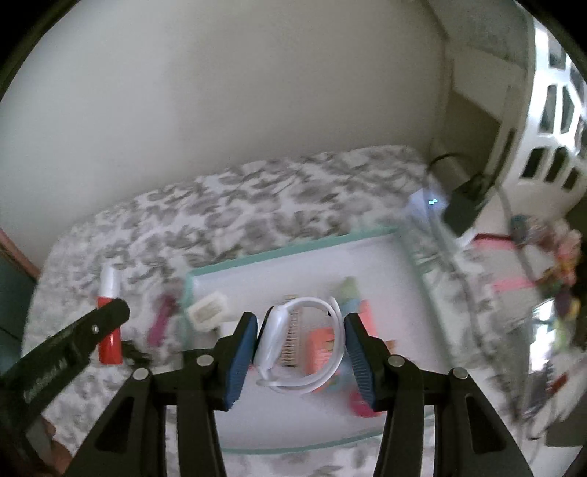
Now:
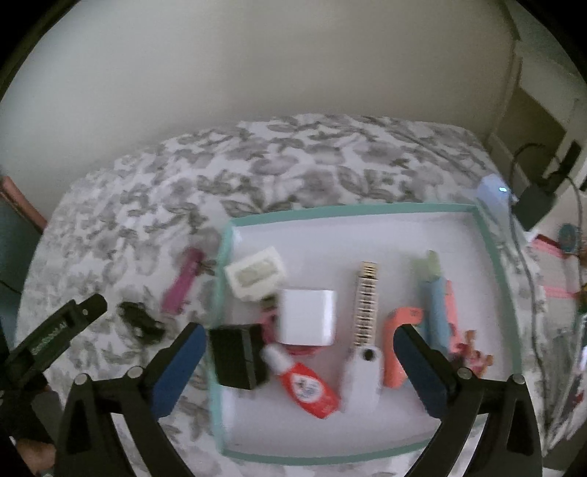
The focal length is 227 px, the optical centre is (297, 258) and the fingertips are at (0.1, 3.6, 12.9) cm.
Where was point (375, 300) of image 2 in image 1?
[296, 324]
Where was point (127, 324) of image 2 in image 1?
[121, 356]
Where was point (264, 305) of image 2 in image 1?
[216, 334]
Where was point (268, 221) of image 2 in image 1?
[216, 269]
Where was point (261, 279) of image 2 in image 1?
[212, 315]
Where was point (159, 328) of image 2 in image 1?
[146, 358]
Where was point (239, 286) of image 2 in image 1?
[197, 322]
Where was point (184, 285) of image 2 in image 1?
[162, 324]
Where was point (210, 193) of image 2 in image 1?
[175, 247]
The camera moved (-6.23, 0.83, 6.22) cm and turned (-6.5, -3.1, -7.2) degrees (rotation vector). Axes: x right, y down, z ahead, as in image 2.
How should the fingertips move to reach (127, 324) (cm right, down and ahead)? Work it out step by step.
Match in image 1: (121, 356)
Lens distortion: too large to triangulate
Depth ≈ 19.1 cm
Right of the camera ≈ -18.9 cm
Down from the camera ≈ 7.3 cm
From the fingertips = (right, down, depth) - fingertips = (-18.9, 7.3, 19.1) - (0.1, 3.6, 12.9) = (-19.0, 3.7, 6.2) cm
Is that point where the fingertips would close? no
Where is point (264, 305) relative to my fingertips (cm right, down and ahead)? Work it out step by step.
Match in image 1: (216, 334)
Lens distortion: too large to triangulate
Depth ≈ 20.1 cm
Right of the camera = (x - centre x) · depth / focal length = (264 - 297) · 20.1 / 227 = -2.9 cm
Down from the camera = (y - centre y) · depth / focal length = (305 - 258) · 20.1 / 227 = 4.2 cm
From the fingertips = (right, down, depth) - fingertips = (-2.9, 4.2, 20.1) - (0.1, 3.6, 12.9) = (-3.0, 0.6, 7.2) cm
Is that point where the fingertips would close? no
